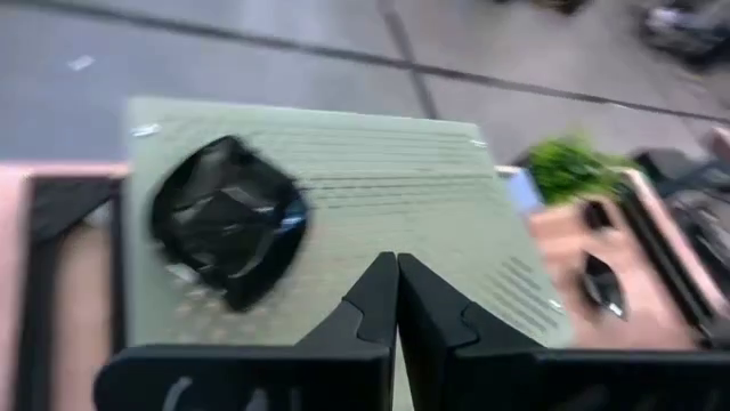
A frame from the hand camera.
How far off is the spot at (x=374, y=236) from whoever took this picture, in cm? Number only. 26.9
Report the point-to-point distance between the spot at (x=49, y=169) and the spot at (x=153, y=123). (Unit: cm) Number only. 16.4
How far off is the spot at (x=235, y=227) from whoever took this picture, in cm? Number only. 21.8
